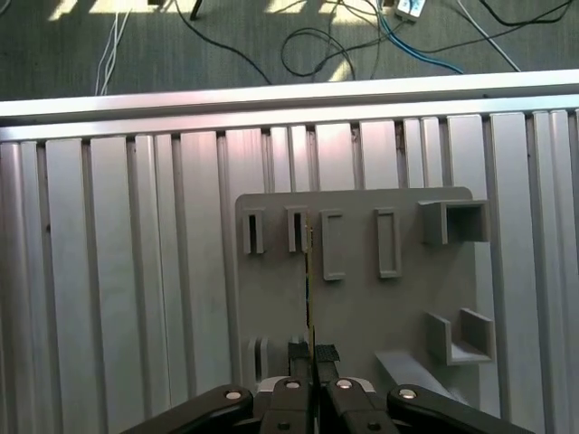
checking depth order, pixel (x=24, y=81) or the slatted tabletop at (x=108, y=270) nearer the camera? The slatted tabletop at (x=108, y=270), I think.
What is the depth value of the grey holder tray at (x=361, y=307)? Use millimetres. Estimated at 309 mm.
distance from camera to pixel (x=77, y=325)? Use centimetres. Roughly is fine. Roughly 31 cm.
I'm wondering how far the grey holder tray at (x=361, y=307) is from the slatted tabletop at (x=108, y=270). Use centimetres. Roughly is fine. 22 cm or so.
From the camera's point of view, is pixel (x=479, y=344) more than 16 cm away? Yes
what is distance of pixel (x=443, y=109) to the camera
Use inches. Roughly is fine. Somewhere near 13 in.
